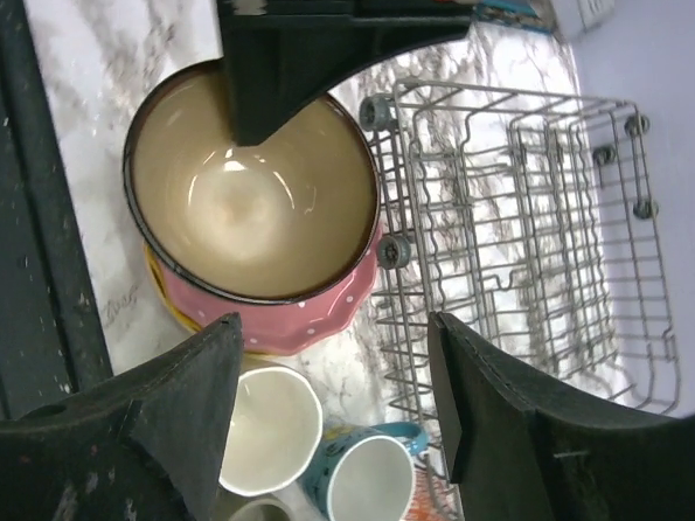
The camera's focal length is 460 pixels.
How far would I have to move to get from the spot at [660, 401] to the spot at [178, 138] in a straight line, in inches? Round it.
About 32 in, straight-line.
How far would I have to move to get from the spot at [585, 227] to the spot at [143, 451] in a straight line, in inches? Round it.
About 29 in, straight-line.
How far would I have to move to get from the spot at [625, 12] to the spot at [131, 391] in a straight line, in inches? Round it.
About 32 in, straight-line.
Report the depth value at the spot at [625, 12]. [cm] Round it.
It's about 65 cm away.
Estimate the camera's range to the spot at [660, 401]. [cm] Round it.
About 70 cm.
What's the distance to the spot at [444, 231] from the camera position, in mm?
It's 544 mm away.
